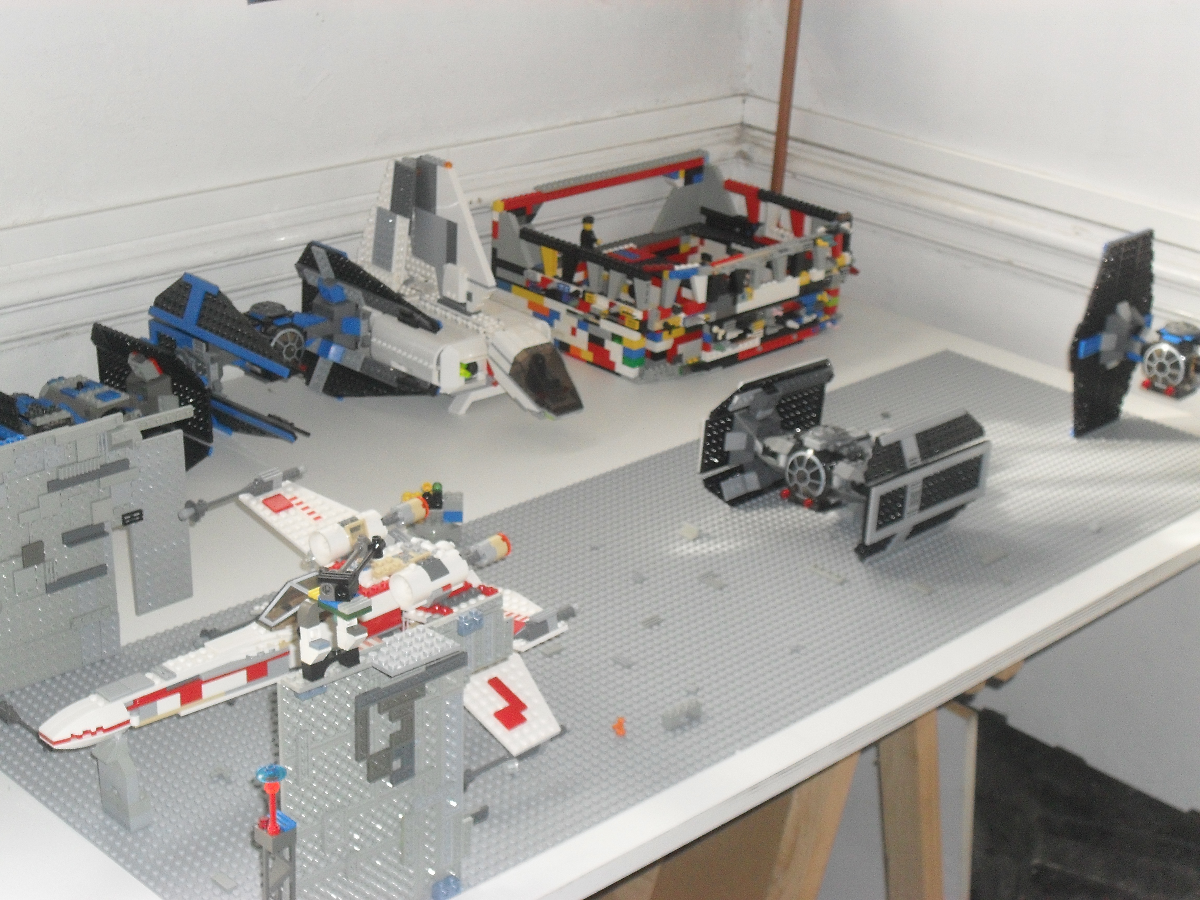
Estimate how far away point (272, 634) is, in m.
1.24
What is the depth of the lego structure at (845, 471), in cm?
166.8
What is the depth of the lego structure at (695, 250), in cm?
211.8
